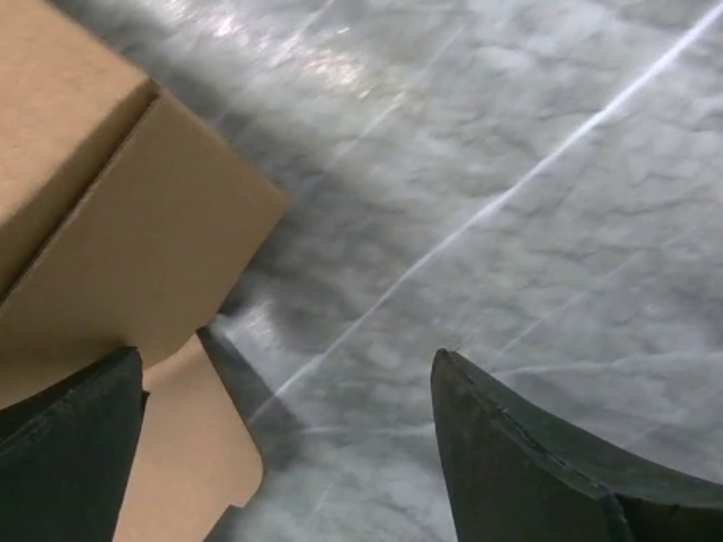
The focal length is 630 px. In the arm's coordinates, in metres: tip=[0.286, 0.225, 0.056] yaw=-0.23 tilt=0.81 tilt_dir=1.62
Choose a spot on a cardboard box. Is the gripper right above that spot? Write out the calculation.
Cardboard box: at (15, 210)
Going straight down, the gripper lands at: (331, 333)
Error right in the picture ≈ -0.026 m
Error up in the picture ≈ 0.036 m
Picture right, in the arm's axes = (cos(yaw), sin(yaw)) = (cos(-0.23), sin(-0.23)) = (0.974, -0.228)
Picture up, in the arm's axes = (-sin(yaw), cos(yaw)) = (0.228, 0.974)
Move = error right * picture right + error up * picture up = -0.026 * (0.974, -0.228) + 0.036 * (0.228, 0.974) = (-0.017, 0.041) m
Goal = tip + move = (0.286, 0.225) + (-0.017, 0.041) = (0.269, 0.266) m
Length of the move = sqrt((-0.017)^2 + 0.041^2) = 0.044 m
Lined up (within 0.02 m)? 0.044 >= 0.02, so no
